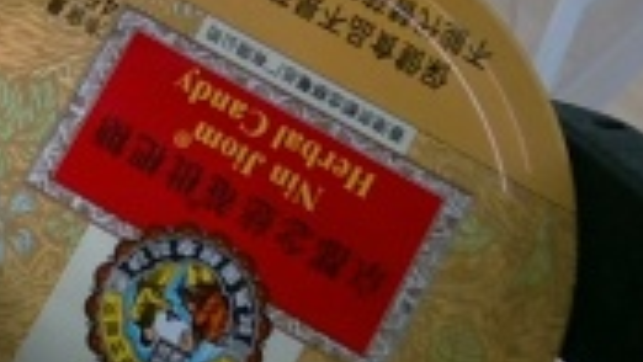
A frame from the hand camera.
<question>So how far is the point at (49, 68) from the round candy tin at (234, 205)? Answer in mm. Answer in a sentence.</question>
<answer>The round candy tin at (234, 205) lies at a distance from the point at (49, 68) of about 23mm.</answer>
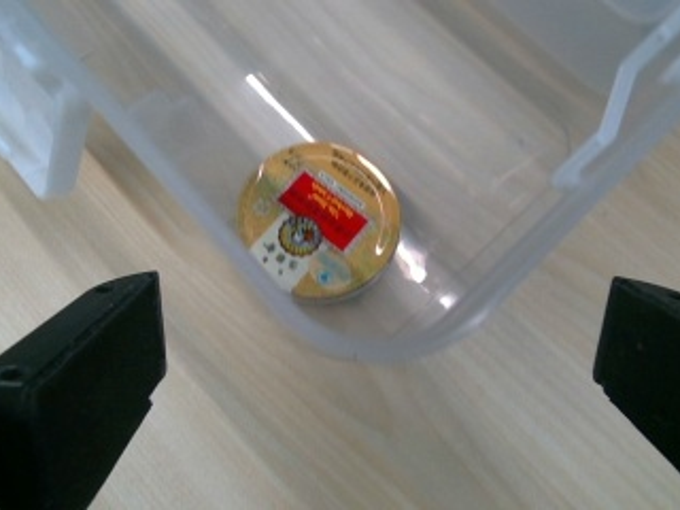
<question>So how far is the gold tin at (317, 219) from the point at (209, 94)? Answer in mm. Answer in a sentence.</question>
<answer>The point at (209, 94) lies at a distance from the gold tin at (317, 219) of about 94mm.</answer>
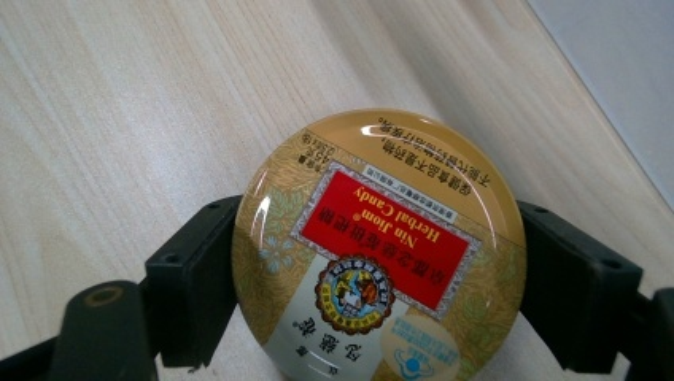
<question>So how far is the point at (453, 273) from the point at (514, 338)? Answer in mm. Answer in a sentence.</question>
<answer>The point at (514, 338) lies at a distance from the point at (453, 273) of about 40mm.</answer>
